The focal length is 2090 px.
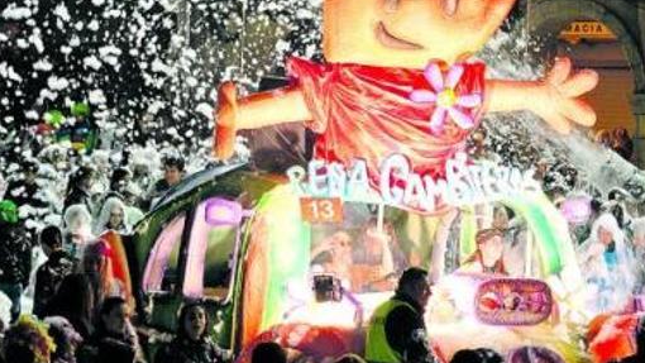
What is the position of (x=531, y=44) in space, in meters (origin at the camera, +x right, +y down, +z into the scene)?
(3.12, -2.03, 31.19)

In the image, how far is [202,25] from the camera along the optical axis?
3159 cm

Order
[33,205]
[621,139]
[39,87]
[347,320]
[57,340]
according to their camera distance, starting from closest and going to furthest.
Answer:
1. [57,340]
2. [347,320]
3. [33,205]
4. [621,139]
5. [39,87]

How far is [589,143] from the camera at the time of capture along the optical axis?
27.5 meters

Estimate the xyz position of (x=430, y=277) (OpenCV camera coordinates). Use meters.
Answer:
(0.73, 0.65, 14.22)

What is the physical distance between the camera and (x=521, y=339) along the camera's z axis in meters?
13.2

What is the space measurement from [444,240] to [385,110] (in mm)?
1176

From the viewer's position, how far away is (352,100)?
547 inches

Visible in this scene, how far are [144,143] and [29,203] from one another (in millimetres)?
10462

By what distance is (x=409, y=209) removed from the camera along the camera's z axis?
45.5 feet

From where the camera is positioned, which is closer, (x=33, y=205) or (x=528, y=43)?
(x=33, y=205)

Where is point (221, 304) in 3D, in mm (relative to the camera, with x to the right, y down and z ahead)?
(-644, 786, 13400)

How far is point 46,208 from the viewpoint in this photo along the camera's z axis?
21.0 m

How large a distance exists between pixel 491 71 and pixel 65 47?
364 inches

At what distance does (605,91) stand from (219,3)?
6.50m

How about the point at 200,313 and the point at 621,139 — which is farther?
the point at 621,139

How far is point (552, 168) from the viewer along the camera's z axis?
2492cm

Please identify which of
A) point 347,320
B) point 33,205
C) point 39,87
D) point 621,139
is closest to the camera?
point 347,320

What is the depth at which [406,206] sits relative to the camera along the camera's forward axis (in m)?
13.8

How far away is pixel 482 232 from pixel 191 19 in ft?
58.8

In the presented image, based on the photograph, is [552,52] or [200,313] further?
[552,52]

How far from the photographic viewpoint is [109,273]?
45.6ft

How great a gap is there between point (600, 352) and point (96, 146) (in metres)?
17.5
